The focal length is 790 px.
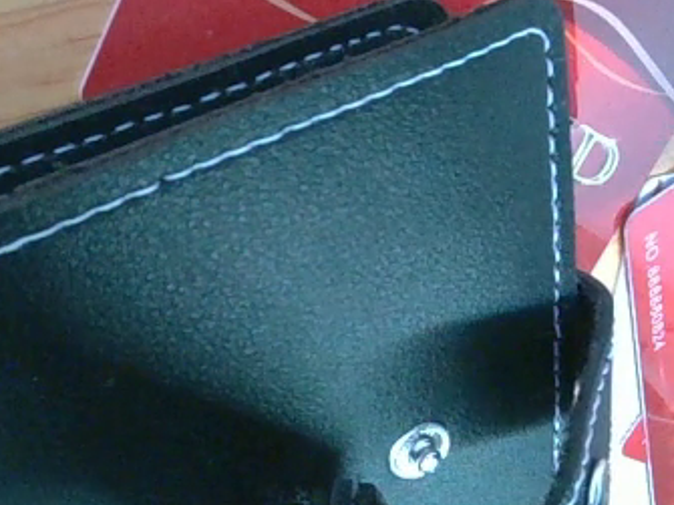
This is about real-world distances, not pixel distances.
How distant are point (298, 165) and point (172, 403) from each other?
0.026 meters

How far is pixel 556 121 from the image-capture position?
85 mm

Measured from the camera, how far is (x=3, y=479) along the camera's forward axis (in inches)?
2.77

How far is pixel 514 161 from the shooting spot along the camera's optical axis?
3.32 inches

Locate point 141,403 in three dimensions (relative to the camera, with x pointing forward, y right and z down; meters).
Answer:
(0.074, -0.018, 0.014)

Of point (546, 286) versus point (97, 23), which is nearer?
point (97, 23)

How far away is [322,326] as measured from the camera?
81 mm

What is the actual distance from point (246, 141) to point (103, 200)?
1.3 centimetres

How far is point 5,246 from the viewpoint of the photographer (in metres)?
0.061

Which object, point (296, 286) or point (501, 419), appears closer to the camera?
point (296, 286)

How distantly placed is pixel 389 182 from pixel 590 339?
38 millimetres

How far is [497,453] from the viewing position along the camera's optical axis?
0.344ft

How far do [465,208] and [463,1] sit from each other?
2.7 cm

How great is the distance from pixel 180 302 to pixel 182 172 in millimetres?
12

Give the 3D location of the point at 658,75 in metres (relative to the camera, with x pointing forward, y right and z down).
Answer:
(0.115, 0.047, -0.026)

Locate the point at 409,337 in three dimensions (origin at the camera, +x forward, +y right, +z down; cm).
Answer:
(8.8, 0.8, 0.9)

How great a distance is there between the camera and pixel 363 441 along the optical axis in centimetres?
9.1

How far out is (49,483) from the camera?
0.073 metres

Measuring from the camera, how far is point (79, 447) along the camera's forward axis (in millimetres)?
73

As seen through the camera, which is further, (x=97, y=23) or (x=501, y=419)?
(x=501, y=419)
